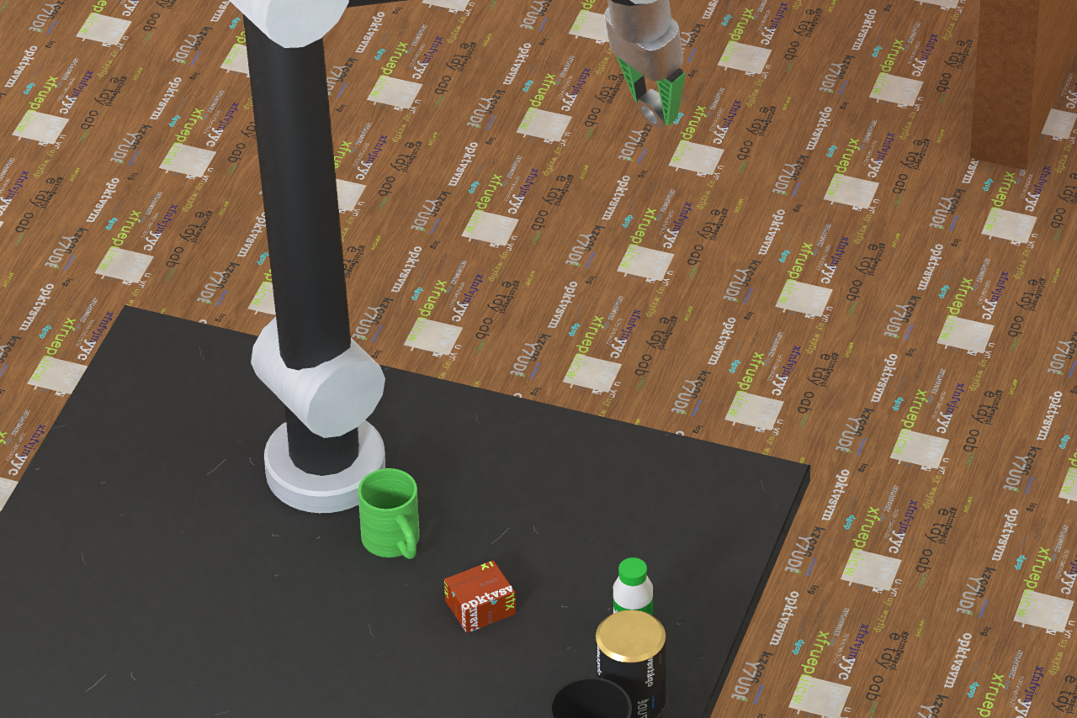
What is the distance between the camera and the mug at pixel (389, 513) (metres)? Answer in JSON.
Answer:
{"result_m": 4.82}
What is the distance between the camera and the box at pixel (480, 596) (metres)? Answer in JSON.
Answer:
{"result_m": 4.78}
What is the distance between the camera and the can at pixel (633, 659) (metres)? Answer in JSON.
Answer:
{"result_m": 4.61}
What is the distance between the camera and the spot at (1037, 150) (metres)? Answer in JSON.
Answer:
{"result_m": 6.66}
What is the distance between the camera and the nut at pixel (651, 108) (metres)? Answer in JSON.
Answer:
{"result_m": 4.93}
